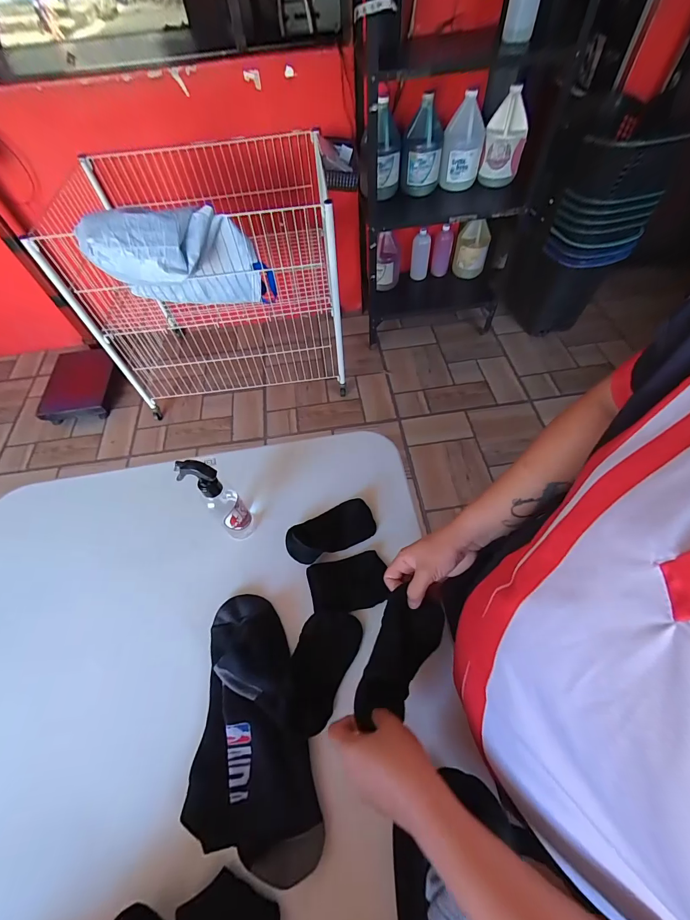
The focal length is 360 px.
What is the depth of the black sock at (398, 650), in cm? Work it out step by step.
Edge pixels: (406, 587), (357, 726)
Physical size: about 17.5 cm
Size in pixels = sqrt((406 - 357)^2 + (726 - 587)^2) = 147 px
Distance from the camera = focal length * physical size / size in pixels = 360 * 17.5 / 147 = 42.9 cm
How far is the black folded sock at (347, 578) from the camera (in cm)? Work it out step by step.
Edge pixels: (308, 585), (386, 566)
Physical size: about 11.8 cm
Size in pixels = sqrt((386 - 308)^2 + (585 - 566)^2) = 80 px
Distance from the camera = focal length * physical size / size in pixels = 360 * 11.8 / 80 = 53.1 cm
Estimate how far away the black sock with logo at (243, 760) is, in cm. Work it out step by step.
Edge pixels: (229, 599), (286, 890)
Physical size: about 36.0 cm
Size in pixels = sqrt((286 - 229)^2 + (890 - 599)^2) = 297 px
Distance from the camera = focal length * physical size / size in pixels = 360 * 36.0 / 297 = 43.6 cm
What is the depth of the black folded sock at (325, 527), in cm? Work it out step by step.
Edge pixels: (288, 553), (372, 512)
Physical size: about 14.6 cm
Size in pixels = sqrt((372 - 288)^2 + (553 - 512)^2) = 93 px
Distance from the camera = focal length * physical size / size in pixels = 360 * 14.6 / 93 = 56.5 cm
